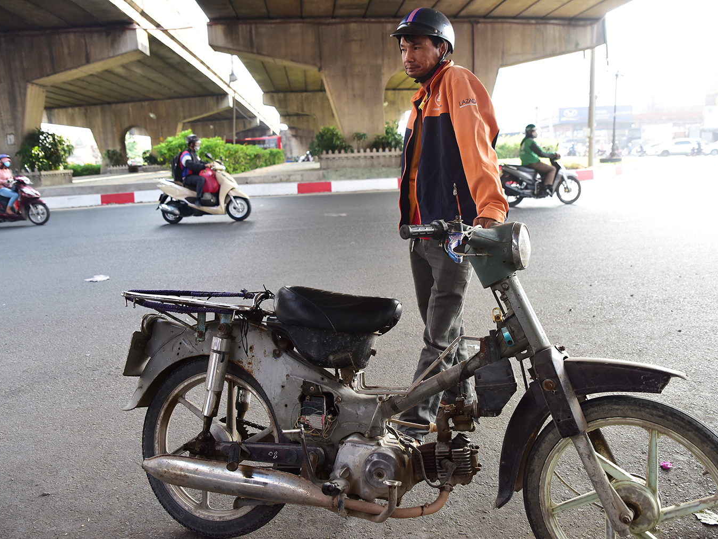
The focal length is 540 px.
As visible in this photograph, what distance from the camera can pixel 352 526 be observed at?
2131mm

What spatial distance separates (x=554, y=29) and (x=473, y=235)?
23185 mm

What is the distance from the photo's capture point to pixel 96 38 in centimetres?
2016

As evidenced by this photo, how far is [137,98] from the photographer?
37.8 m

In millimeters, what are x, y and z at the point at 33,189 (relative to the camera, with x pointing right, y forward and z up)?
(-7111, 11770, 1744)

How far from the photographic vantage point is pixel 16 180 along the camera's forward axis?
38.3 ft

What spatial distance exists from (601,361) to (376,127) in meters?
20.1

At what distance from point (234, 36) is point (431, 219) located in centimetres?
1953

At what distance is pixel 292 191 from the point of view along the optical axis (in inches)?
666

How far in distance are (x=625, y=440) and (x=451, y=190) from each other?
1.43 meters

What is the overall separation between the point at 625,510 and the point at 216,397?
1412 mm

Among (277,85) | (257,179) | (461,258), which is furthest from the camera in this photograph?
(277,85)

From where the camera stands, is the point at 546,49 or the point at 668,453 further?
the point at 546,49

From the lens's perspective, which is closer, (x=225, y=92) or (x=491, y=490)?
(x=491, y=490)

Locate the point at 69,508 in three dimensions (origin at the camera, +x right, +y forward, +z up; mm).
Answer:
(-1224, 2283, -1013)

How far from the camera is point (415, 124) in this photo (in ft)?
8.33

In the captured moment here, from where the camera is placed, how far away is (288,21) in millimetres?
19675

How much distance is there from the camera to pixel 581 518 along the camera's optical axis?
208 centimetres

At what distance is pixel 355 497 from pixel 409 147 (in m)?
1.54

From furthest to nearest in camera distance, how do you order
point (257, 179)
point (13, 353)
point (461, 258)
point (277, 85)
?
point (277, 85)
point (257, 179)
point (13, 353)
point (461, 258)

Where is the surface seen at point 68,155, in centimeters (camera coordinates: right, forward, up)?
(-1162, 2160, 456)

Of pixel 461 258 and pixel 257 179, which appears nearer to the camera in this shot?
pixel 461 258

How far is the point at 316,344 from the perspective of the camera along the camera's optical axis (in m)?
1.99
